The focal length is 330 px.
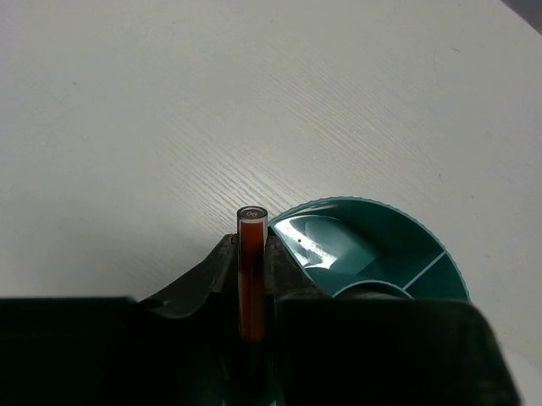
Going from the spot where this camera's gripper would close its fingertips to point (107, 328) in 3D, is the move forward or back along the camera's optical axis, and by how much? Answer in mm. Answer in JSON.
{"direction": "back", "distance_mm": 115}

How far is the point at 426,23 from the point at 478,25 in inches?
2.23

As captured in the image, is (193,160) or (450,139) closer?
(193,160)

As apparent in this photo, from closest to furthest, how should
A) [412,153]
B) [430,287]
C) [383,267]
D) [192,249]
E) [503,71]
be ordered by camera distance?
1. [430,287]
2. [383,267]
3. [192,249]
4. [412,153]
5. [503,71]

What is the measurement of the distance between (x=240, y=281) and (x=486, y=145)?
29.7 centimetres

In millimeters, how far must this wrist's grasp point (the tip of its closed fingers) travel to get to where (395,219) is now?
101

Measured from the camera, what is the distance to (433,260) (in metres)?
0.19

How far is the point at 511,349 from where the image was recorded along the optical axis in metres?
0.29

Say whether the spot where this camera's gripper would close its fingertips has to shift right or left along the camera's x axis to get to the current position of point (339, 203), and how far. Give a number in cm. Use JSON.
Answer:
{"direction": "right", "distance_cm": 5.1}

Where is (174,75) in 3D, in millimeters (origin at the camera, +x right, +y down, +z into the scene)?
(-75, -108, 274)

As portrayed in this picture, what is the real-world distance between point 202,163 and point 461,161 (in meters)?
0.23

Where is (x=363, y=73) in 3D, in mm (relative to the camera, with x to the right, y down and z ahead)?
(90, -121, 301)

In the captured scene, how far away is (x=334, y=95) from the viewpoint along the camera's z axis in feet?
0.96

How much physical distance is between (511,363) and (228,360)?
305 mm

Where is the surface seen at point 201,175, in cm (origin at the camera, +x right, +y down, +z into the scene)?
(-5.1, -2.5, 26.6)

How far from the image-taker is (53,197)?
9.72 inches

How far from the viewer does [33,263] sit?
9.41 inches

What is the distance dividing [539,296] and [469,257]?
0.08 meters

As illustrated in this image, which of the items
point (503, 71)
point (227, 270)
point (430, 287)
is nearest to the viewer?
point (227, 270)

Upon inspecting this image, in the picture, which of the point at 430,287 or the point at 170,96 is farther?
the point at 170,96

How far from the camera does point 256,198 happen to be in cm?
27.1

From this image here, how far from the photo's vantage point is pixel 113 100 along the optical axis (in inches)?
10.36

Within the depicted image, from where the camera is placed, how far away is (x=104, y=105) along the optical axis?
26.2 centimetres

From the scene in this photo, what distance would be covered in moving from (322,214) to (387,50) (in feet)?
0.58

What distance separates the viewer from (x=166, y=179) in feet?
0.86

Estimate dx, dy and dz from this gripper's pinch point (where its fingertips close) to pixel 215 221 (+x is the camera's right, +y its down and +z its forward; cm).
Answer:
(-3.3, -0.5, 11.4)

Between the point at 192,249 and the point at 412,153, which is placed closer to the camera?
the point at 192,249
